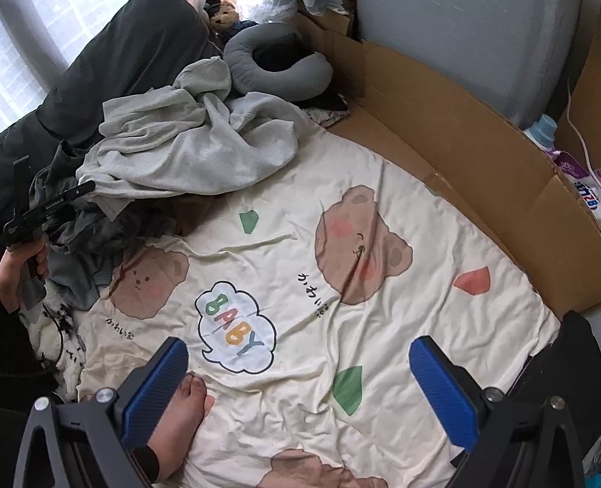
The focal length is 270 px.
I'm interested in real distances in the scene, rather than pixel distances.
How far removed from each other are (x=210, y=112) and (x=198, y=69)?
4.91 inches

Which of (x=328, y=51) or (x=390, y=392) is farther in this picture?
(x=328, y=51)

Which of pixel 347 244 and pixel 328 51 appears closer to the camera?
pixel 347 244

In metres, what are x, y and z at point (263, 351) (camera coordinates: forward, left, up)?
(0.411, 0.061, -0.177)

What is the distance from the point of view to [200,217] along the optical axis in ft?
1.82

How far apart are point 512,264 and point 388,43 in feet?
1.81

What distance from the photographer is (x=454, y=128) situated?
0.44 m

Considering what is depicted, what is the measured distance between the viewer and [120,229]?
46.7 cm

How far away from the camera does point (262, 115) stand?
21.40 inches

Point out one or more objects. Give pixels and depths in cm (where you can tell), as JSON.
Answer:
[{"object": "flattened cardboard sheet", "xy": [471, 161], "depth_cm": 44.3}, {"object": "speech bubble", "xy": [236, 328], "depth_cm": 43.5}, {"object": "grey neck pillow", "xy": [271, 66], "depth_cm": 58.2}, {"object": "white detergent bottle", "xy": [596, 196]}, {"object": "dark pillow", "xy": [124, 62]}, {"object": "cream bedsheet", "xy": [384, 313], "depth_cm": 40.8}]

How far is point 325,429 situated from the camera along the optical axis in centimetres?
33.7

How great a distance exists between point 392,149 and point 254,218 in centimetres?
37.1

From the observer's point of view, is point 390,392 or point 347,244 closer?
point 390,392

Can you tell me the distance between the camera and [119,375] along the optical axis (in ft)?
1.34

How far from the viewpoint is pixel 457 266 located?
0.42 meters

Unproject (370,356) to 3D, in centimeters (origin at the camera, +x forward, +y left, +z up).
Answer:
(38.1, -11.1, -17.5)

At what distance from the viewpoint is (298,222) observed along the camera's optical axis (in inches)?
20.18

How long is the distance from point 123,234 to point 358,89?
0.70m
